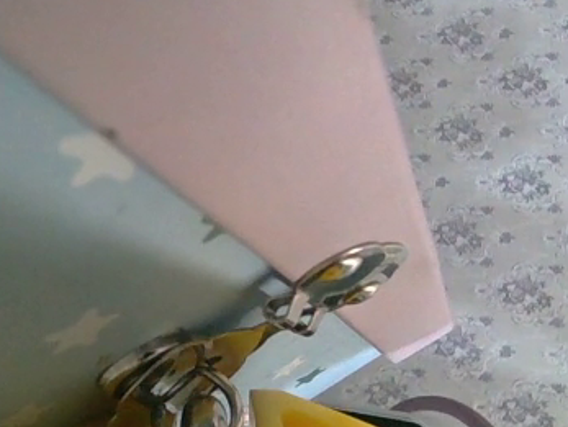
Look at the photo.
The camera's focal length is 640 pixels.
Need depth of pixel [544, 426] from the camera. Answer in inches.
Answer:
around 25.9 inches
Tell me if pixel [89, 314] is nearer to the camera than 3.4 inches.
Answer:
yep
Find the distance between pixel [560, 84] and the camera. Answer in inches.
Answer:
around 28.5 inches
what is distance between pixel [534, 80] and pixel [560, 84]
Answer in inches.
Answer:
around 1.0 inches
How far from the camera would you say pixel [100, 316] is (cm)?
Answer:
around 6.7 centimeters
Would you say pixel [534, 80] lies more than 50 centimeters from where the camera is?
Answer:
yep
